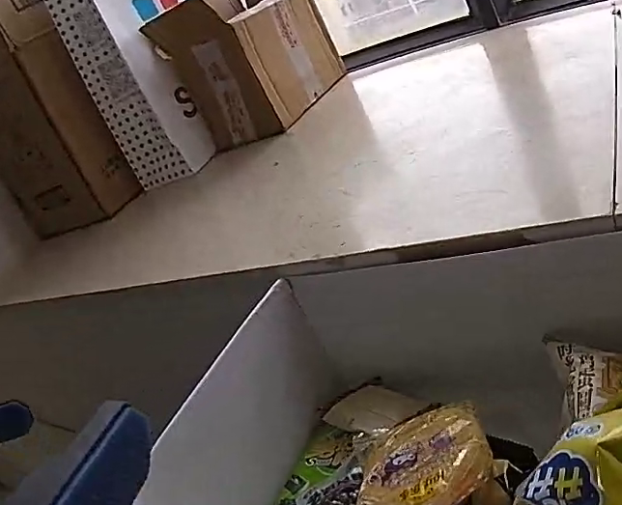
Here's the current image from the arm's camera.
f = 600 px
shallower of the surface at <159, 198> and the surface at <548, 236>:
surface at <548, 236>
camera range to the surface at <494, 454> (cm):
31.7
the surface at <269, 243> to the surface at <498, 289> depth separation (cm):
13.2
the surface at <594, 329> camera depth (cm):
32.8
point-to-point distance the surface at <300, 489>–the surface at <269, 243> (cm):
19.4
